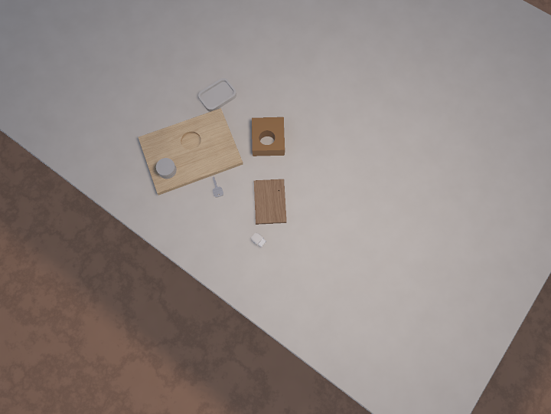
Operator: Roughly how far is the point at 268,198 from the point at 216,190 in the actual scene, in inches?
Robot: 4.8 inches
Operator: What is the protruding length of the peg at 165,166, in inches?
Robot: 0.9 inches
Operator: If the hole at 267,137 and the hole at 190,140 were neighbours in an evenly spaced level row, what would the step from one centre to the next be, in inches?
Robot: 7.1 inches
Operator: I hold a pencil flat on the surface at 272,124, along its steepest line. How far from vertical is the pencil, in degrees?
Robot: 90 degrees
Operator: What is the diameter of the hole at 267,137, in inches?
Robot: 1.5 inches
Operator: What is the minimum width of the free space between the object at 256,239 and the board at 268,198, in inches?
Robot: 0.8 inches
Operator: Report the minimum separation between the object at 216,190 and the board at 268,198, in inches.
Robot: 2.8 inches
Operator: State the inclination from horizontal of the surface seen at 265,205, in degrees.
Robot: 0 degrees
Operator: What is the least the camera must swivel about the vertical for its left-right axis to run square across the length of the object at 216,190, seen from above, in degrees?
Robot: 17 degrees
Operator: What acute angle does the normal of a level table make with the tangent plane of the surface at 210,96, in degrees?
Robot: 90 degrees
